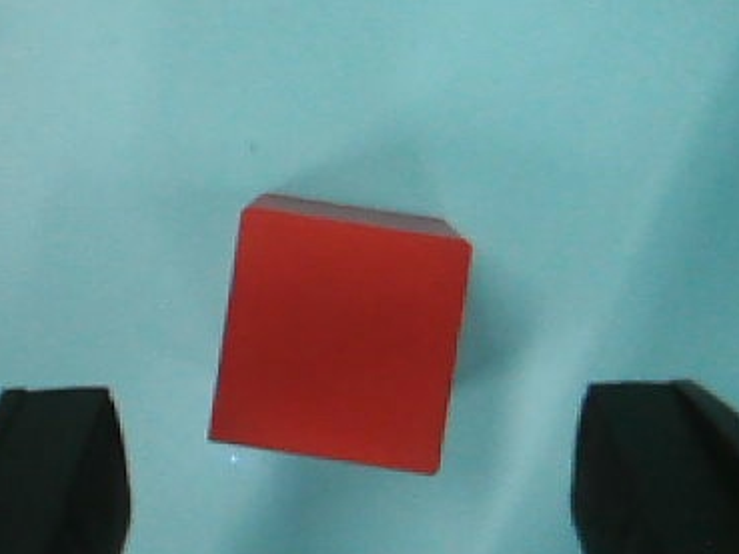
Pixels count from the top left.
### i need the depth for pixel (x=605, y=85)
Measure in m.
0.189 metres

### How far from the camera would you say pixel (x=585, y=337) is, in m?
0.196 metres

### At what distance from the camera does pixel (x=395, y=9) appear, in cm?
18.6 centimetres

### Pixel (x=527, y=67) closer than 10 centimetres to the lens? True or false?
false

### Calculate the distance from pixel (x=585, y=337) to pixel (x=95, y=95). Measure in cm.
10.6 centimetres

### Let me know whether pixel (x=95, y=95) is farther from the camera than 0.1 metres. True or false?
true

